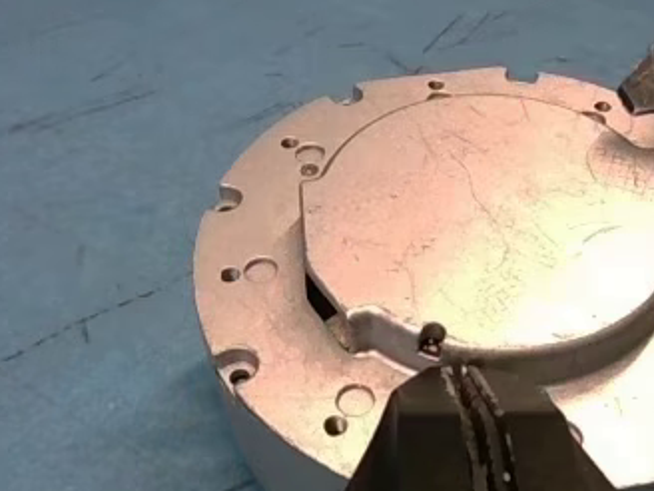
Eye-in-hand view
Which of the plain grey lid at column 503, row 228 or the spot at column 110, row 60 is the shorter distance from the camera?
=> The plain grey lid at column 503, row 228
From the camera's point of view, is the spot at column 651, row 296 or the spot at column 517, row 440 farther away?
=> The spot at column 651, row 296
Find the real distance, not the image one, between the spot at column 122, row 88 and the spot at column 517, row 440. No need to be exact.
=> 22cm
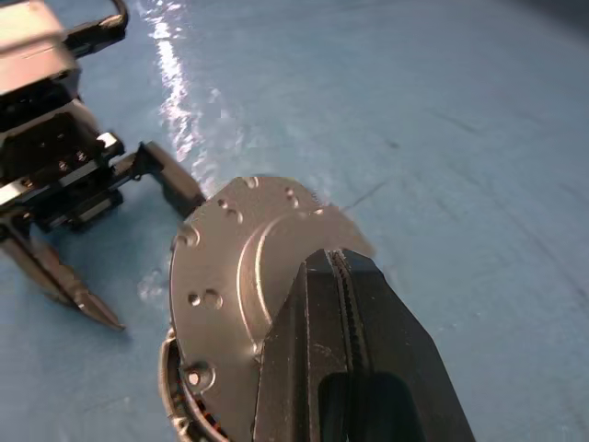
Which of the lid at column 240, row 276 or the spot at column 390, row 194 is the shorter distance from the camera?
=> The lid at column 240, row 276
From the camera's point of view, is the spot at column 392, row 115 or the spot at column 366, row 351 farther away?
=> The spot at column 392, row 115
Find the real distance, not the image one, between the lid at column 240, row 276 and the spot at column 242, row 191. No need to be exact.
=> 3cm
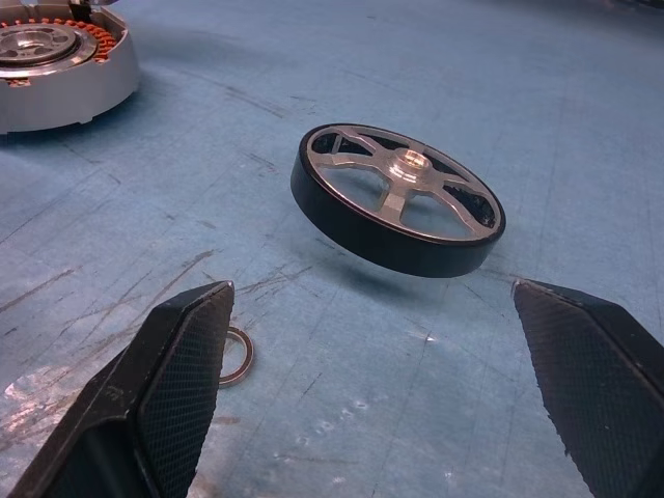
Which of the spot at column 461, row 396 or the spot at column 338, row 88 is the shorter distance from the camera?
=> The spot at column 461, row 396
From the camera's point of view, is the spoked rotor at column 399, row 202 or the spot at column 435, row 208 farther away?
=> The spot at column 435, row 208
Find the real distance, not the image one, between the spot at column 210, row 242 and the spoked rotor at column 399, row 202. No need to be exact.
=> 8cm
